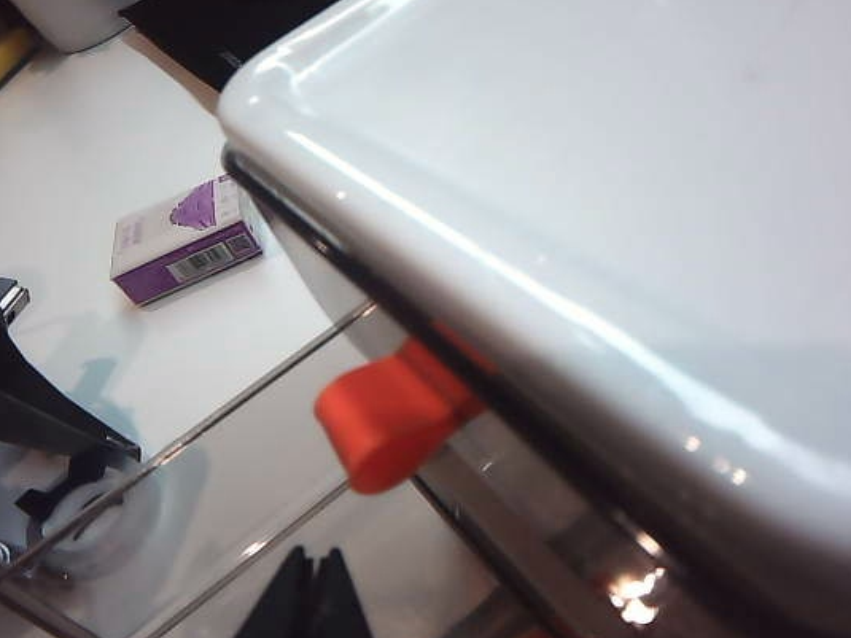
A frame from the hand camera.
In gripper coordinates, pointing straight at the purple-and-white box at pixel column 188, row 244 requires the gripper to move down.
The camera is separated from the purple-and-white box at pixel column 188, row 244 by 37 centimeters.
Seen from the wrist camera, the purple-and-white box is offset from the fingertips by 10 centimeters to the left.
